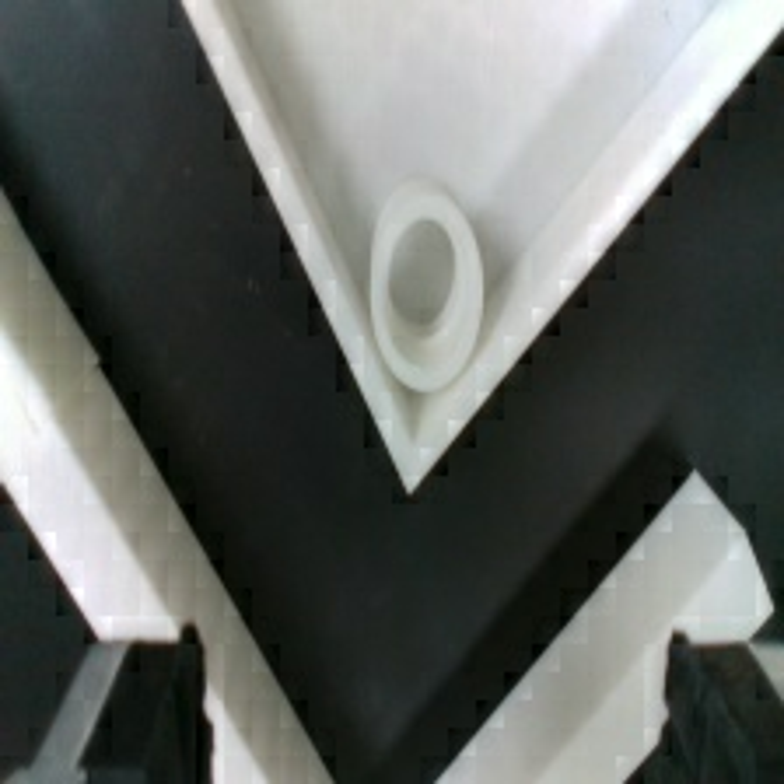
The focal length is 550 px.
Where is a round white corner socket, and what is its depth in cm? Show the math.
Pixel: (425, 358)
Edge pixels: (372, 285), (481, 285)
Span in the image = 481 - 372 = 109 px
Physical span ≈ 3.1 cm
Depth = focal length · physical span / span in the image = 550 · 3.1 / 109 = 15.6 cm
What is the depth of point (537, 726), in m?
0.199
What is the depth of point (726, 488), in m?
0.204
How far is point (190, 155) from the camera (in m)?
0.177
